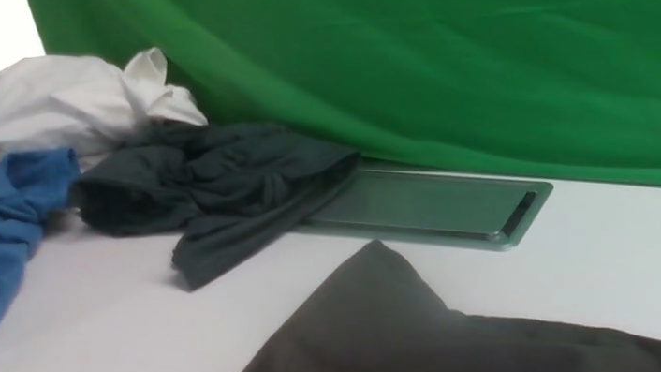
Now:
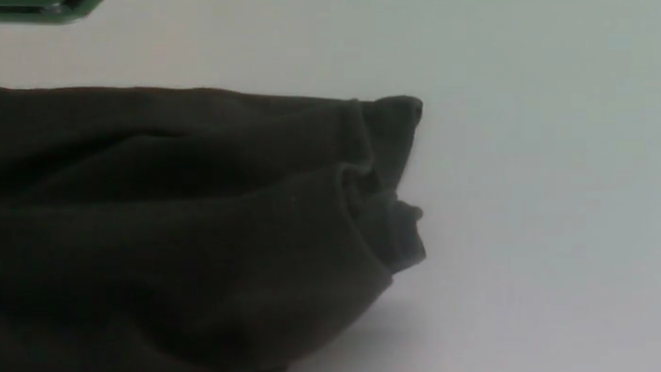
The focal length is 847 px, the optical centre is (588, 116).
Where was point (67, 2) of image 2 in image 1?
[504, 230]
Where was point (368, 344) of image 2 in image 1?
out of view
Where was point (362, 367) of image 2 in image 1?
out of view
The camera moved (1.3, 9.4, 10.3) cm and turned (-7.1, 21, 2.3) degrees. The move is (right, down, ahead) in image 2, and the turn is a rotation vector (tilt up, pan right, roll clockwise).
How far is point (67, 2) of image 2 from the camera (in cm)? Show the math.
In image 1: (504, 230)
Lens distortion: small
With the camera's turn undone = (504, 230) rotated by (7.1, -21, -2.3) degrees = (168, 140)
Parallax in y = 140 - 2 = 138 px
Pixels from centre = 140 - 116 = 24 px
Depth = (focal length * move down - pixels from centre * move ahead) / parallax = (847 * 9.4 - 24 * 10.3) / 138 = (7961.8 - 247.2) / 138 = 7714.6 / 138 = 55.9 cm
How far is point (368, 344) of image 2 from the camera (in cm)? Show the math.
In image 1: out of view, so can't triangulate
Estimated depth: about 32.5 cm
